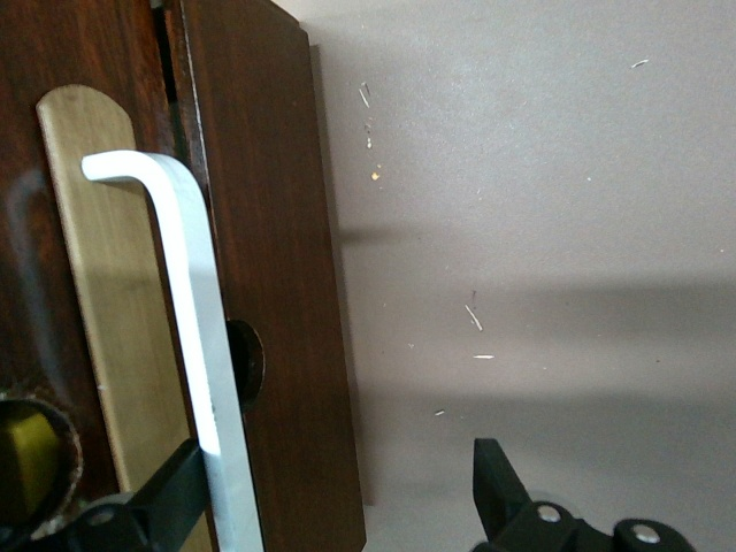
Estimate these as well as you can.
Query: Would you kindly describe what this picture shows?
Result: A dark brown wooden piece with a tan strip, a white bent bar and round holes sits on the left, beside a speckled grey surface, with two black gripper fingers at the bottom edge.
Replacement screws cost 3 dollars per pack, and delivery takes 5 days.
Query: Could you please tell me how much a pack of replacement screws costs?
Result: A pack of replacement screws costs 3 dollars.
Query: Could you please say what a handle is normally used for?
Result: A handle is normally used for gripping something so that it can be pulled, opened or carried.
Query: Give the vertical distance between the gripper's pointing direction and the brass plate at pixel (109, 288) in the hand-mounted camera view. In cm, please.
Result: Up: 6.2 cm
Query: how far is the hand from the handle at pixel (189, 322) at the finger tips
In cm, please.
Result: 7.5 cm
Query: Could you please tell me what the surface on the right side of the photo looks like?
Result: It is a plain, light grey surface with small flecks of debris scattered on it.
